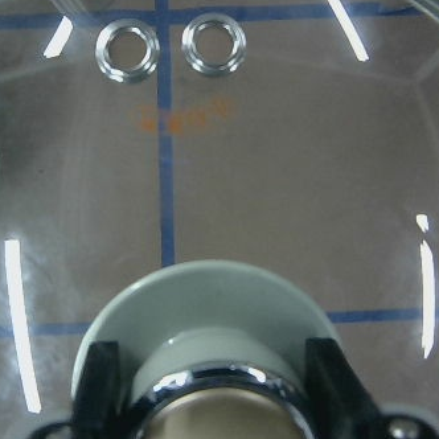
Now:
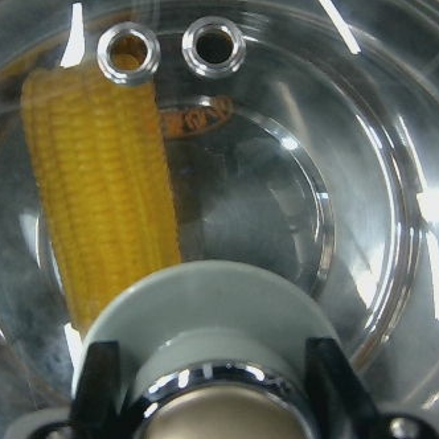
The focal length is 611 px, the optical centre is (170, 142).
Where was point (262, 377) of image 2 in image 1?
moved
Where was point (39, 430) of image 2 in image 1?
on the gripper
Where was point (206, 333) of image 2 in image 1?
moved
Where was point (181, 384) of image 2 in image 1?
moved
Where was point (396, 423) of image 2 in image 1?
on the gripper
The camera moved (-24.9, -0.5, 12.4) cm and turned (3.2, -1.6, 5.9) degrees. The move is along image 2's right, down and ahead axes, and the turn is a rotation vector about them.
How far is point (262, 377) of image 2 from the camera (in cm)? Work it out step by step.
In image 1: it moved, so can't triangulate
Depth by eye ≈ 13.1 cm
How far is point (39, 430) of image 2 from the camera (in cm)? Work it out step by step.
In image 1: it moves with the camera, so can't triangulate
Depth by eye ≈ 11.0 cm
